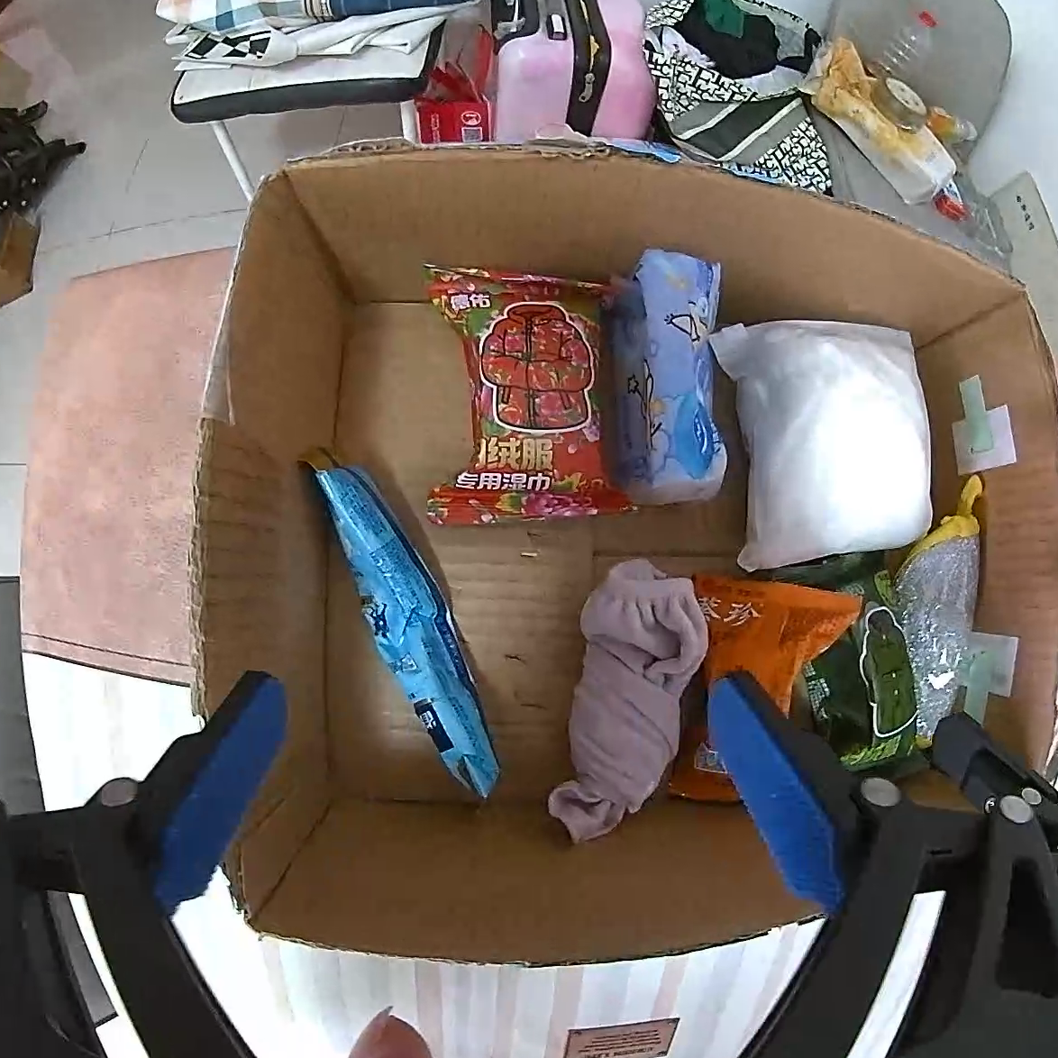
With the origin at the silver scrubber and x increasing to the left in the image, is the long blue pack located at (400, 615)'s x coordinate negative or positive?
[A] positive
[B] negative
[A] positive
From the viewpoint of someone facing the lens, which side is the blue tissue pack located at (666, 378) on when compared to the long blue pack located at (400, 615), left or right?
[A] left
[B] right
[A] left
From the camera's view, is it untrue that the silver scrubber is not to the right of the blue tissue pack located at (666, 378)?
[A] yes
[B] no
[A] yes
